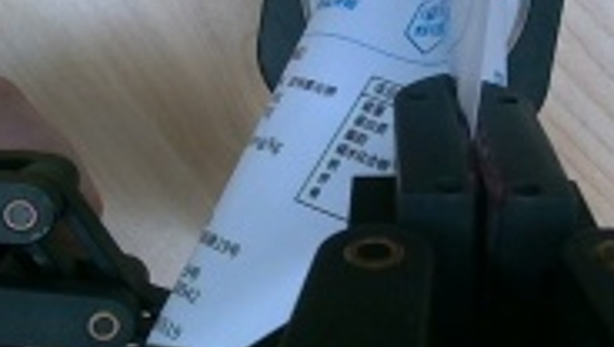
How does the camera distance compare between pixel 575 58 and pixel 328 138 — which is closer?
pixel 328 138

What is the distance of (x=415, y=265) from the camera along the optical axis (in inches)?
2.81

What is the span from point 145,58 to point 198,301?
172 mm

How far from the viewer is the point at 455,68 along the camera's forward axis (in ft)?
0.38

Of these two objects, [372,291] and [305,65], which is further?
[305,65]

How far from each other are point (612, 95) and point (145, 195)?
0.17 metres

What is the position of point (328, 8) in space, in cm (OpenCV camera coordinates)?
(0.4, -3.1, 13.6)

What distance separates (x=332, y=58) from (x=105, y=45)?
16.1cm

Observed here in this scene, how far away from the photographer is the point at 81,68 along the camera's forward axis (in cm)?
27.0

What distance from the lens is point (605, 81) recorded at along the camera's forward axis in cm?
24.9

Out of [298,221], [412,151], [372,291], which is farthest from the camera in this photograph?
[298,221]

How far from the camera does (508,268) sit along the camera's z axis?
79 mm

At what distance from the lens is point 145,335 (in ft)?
0.39

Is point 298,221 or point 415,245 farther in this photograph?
point 298,221

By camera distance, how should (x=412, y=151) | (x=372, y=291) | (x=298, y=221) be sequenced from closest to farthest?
1. (x=372, y=291)
2. (x=412, y=151)
3. (x=298, y=221)

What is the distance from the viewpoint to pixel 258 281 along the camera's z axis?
112 millimetres

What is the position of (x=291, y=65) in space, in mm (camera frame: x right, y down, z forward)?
(-2, -20, 132)

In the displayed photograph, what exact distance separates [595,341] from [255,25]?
212mm

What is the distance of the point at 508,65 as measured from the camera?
0.17 m

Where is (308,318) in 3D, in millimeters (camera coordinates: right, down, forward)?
(0, 13, 65)

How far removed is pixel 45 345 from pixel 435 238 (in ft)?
0.24

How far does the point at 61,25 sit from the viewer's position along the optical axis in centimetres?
26.9
